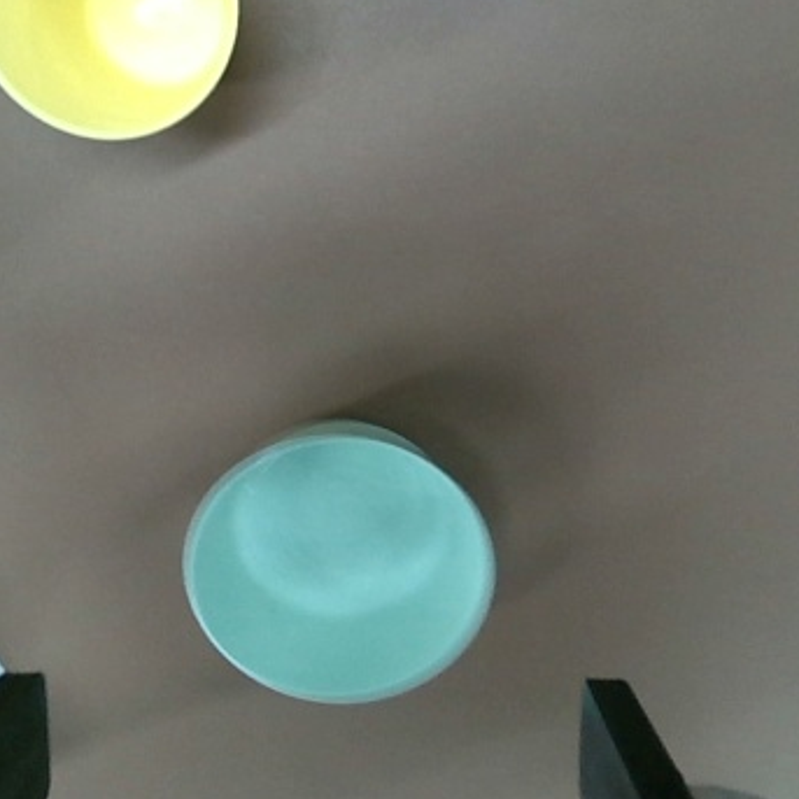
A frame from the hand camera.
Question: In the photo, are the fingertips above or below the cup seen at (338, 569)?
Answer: below

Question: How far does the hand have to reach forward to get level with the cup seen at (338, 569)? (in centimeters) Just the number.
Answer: 23.7

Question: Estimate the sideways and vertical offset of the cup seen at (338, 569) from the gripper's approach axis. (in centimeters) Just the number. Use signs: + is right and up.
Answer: [-0.6, -5.6]

